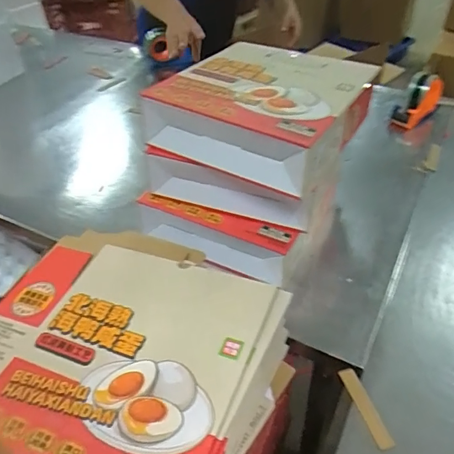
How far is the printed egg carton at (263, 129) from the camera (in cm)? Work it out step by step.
Endpoints: (141, 103), (367, 108)
Real size ~ 38.4 cm
Size in pixels = sqrt((367 - 141)**2 + (108 - 103)**2) = 226 px
Focal length ~ 440 px
Depth = focal length * real size / size in pixels = 440 * 38.4 / 226 = 74.8 cm
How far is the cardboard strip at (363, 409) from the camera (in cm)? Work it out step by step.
Endpoints: (344, 369), (388, 449)
Real size ~ 12.0 cm
Size in pixels = sqrt((388 - 344)**2 + (449 - 369)**2) = 91 px
Depth = focal length * real size / size in pixels = 440 * 12.0 / 91 = 58.0 cm
